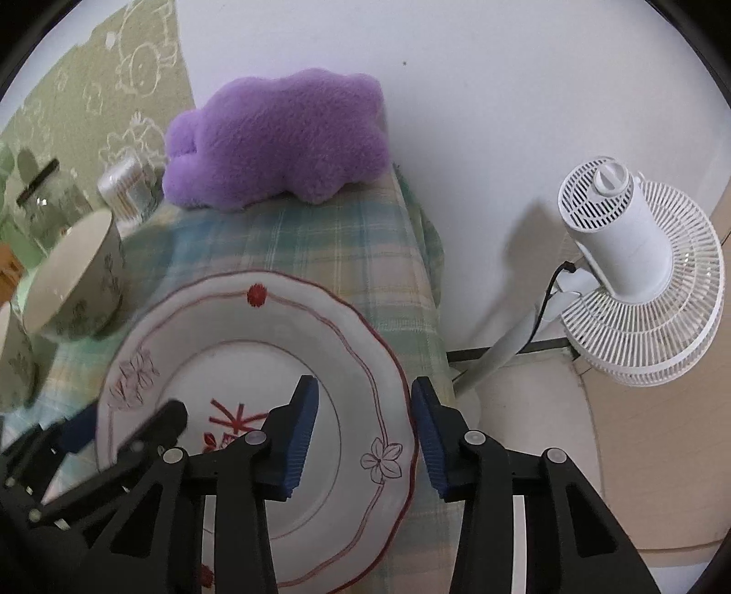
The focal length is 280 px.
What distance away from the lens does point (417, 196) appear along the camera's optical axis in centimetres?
35.3

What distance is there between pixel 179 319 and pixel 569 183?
359 mm

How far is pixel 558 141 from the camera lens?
0.26 metres

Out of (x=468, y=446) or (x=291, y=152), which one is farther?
(x=291, y=152)

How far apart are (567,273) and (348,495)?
314 millimetres

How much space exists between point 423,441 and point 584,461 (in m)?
1.09

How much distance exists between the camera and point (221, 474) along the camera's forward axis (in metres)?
0.06

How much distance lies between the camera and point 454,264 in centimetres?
48.4

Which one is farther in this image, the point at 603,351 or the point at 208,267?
the point at 603,351

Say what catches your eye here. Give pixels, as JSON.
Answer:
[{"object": "white floor fan", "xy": [640, 274]}, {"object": "large floral bowl", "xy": [78, 288]}]

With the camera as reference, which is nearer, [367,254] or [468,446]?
[468,446]

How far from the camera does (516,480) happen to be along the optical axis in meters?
0.06

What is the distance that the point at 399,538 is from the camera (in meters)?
0.10

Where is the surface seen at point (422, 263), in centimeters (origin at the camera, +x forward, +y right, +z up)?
(20.1, 4.3, 3.6)

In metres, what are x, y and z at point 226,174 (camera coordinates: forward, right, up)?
(0.197, -0.116, 0.117)

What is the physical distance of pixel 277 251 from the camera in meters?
0.20

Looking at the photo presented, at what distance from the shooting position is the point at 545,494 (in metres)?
0.05

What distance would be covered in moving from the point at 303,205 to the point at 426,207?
8.07 inches
